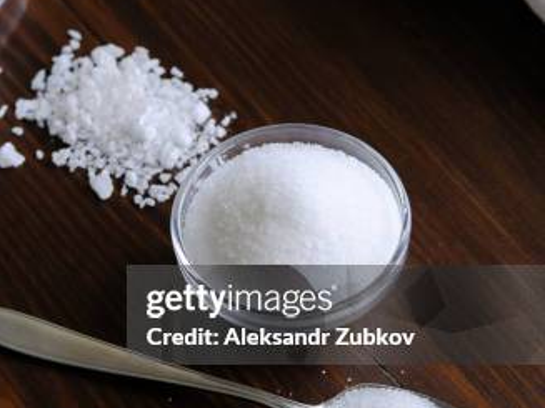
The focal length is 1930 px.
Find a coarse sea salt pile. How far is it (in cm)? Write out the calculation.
Location: (122, 119)
Endpoints: (32, 82), (204, 154)
Span in pixels = sqrt((204 - 32)**2 + (154 - 82)**2) = 186 px
Physical span ~ 6.4 cm
Depth = focal length * physical span / span in pixels = 1930 * 6.4 / 186 = 66.4 cm
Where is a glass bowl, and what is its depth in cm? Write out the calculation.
Location: (314, 137)
Endpoints: (185, 177), (402, 267)
Span in pixels = sqrt((402 - 185)**2 + (267 - 177)**2) = 235 px
Physical span ~ 7.6 cm
Depth = focal length * physical span / span in pixels = 1930 * 7.6 / 235 = 62.4 cm
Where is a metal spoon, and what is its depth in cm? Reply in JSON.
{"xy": [177, 375], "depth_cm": 61.9}
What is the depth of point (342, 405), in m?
0.613
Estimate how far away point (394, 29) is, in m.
0.687
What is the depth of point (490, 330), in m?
0.631
